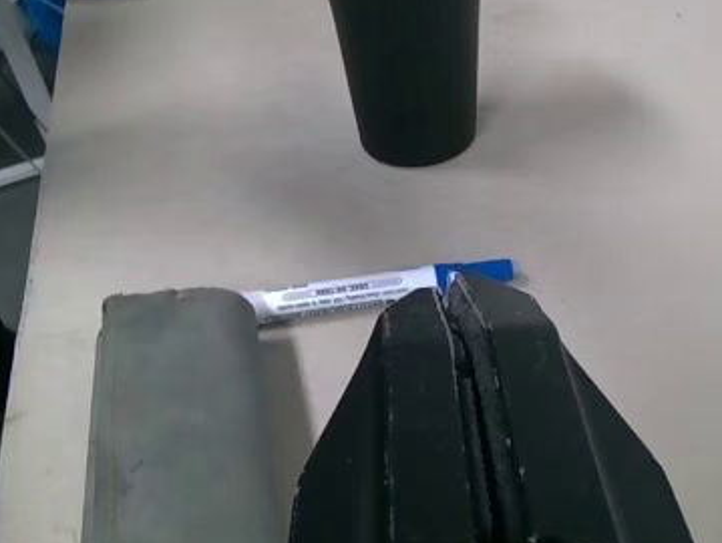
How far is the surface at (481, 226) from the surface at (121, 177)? 18.7 centimeters
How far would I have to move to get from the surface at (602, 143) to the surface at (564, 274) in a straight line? 9.3 centimeters
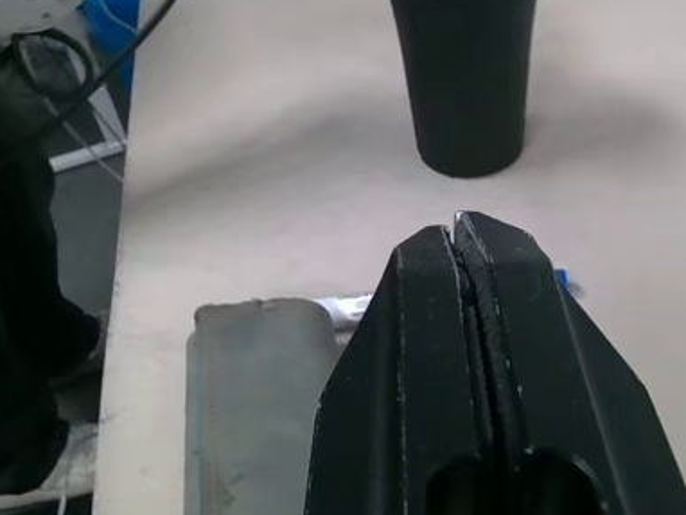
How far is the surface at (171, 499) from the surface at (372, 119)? 24.0 centimeters
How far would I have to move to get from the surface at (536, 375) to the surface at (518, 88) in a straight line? 29.1 centimeters
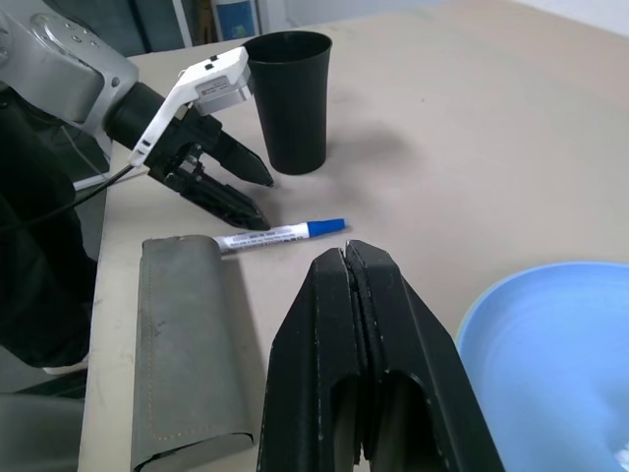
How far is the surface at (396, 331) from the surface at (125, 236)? 31.6 centimeters
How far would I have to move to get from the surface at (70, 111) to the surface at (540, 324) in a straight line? 33.2 centimeters
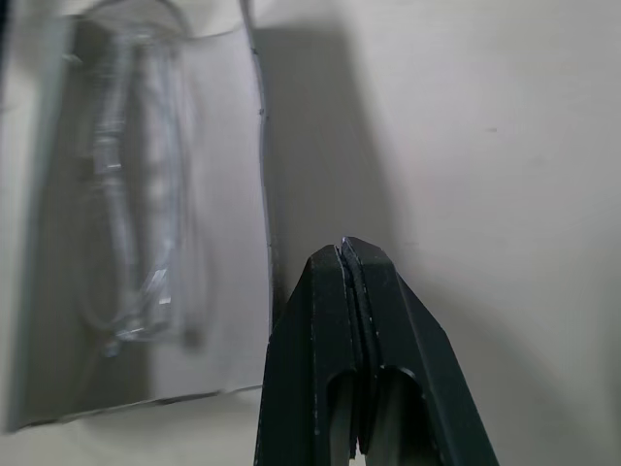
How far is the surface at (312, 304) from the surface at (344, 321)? 0.7 centimeters
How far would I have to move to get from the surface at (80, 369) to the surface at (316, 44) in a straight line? 14.2 centimeters
